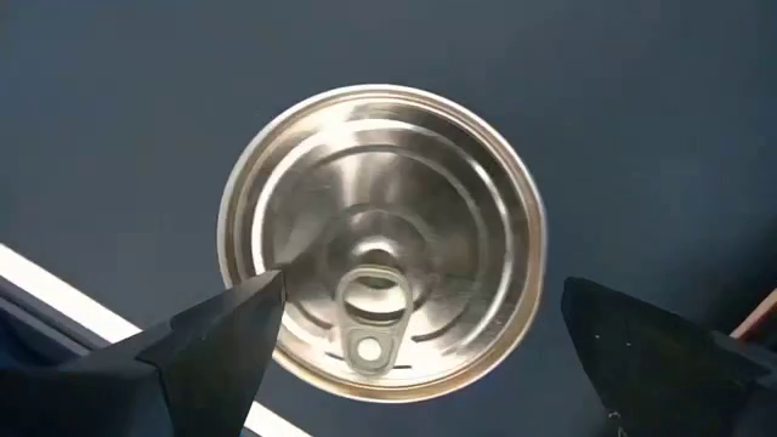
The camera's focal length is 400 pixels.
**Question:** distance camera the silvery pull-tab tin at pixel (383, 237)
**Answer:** 10.3 cm

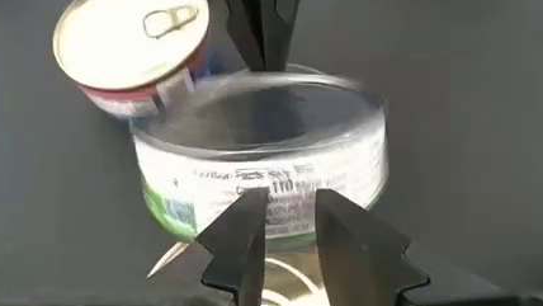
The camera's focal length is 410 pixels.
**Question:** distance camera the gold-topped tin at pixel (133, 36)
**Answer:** 22.0 cm

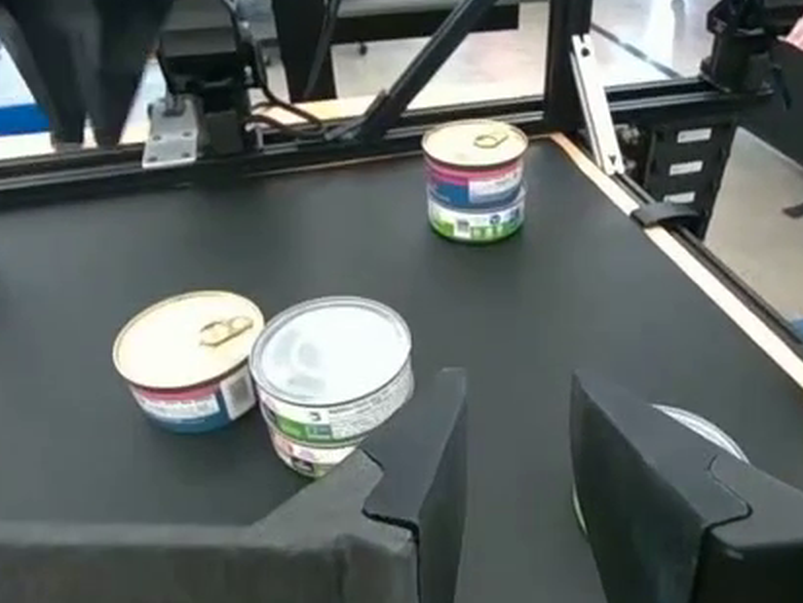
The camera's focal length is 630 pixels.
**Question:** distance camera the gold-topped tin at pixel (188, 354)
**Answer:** 36.4 cm

